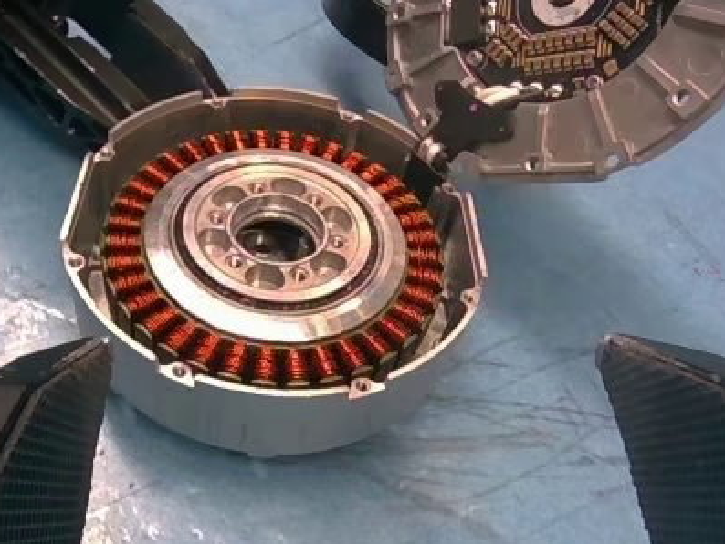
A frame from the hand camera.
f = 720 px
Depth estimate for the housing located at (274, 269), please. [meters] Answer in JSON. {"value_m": 0.158}
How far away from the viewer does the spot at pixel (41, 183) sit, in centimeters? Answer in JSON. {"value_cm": 19.3}
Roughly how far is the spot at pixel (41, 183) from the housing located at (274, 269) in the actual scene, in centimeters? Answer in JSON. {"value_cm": 8.2}
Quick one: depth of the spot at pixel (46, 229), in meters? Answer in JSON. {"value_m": 0.183}
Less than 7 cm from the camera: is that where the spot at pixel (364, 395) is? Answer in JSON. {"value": false}
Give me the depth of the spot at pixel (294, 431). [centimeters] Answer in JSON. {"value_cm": 14.0}
